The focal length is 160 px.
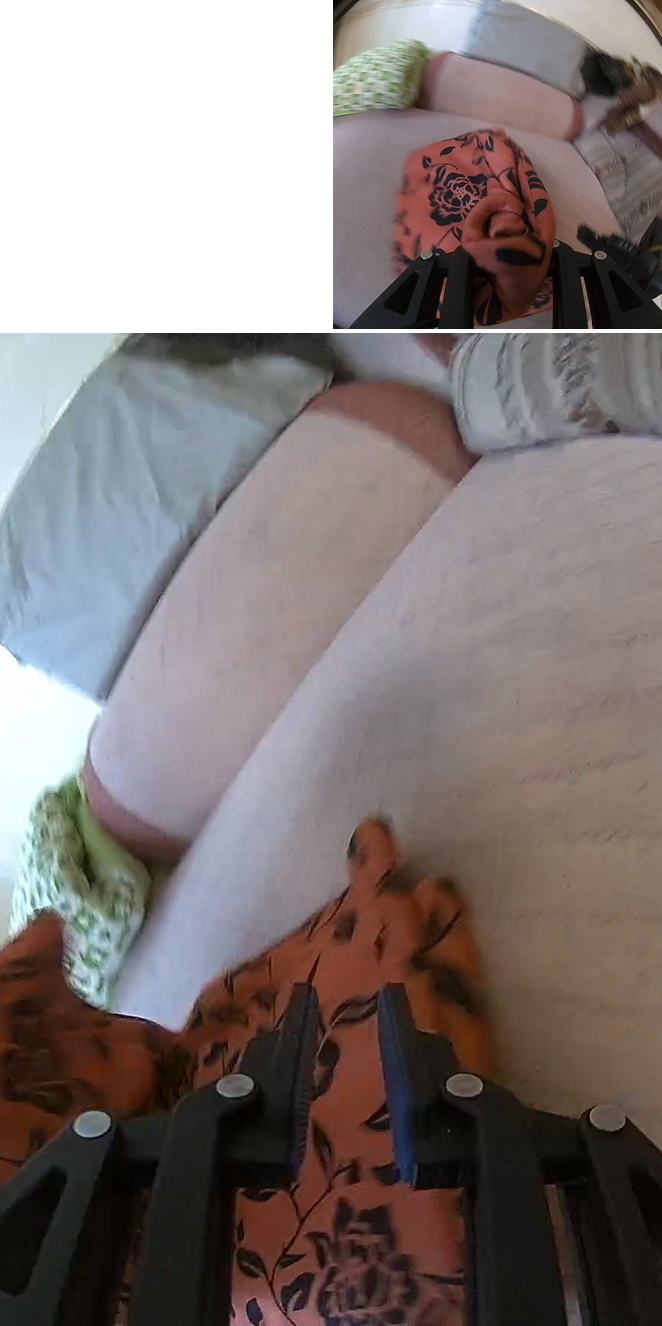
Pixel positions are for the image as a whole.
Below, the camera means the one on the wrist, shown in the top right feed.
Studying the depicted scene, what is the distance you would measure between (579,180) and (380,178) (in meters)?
0.637

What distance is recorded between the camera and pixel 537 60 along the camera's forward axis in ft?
2.002

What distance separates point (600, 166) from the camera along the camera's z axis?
58.8 centimetres

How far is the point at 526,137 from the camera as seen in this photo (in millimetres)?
641

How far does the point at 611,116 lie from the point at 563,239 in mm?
682

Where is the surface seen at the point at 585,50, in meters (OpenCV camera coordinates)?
(0.476, -0.663, 0.597)

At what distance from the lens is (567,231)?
356mm

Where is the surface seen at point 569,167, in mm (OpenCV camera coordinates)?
(294, 7, 588)

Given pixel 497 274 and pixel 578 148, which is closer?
pixel 497 274

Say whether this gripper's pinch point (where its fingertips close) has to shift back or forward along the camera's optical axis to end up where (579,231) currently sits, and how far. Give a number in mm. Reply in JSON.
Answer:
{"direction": "forward", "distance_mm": 120}

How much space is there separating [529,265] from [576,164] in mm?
654

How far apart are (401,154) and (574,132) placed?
2.498 feet

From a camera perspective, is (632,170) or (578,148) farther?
(578,148)

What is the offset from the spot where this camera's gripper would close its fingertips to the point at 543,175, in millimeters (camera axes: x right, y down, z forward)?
(134, -7, 358)

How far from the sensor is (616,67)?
0.561m

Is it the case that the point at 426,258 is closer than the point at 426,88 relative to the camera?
Yes

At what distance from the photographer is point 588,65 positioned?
677 millimetres

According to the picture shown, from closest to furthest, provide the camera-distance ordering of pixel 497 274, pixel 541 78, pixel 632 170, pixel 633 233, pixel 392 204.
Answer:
1. pixel 497 274
2. pixel 392 204
3. pixel 633 233
4. pixel 632 170
5. pixel 541 78

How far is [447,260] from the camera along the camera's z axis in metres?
0.066

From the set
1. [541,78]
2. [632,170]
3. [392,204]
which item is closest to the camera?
[392,204]

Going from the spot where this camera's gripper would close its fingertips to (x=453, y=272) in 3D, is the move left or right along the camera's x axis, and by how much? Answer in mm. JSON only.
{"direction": "left", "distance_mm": 33}

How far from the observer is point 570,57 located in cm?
61.2

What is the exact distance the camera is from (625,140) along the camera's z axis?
58.4cm

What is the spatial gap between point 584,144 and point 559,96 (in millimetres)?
275

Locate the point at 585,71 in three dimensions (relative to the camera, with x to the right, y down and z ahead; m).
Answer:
(0.516, -0.581, 0.713)

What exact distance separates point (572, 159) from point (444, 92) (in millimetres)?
607

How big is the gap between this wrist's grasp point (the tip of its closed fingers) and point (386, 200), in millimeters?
283
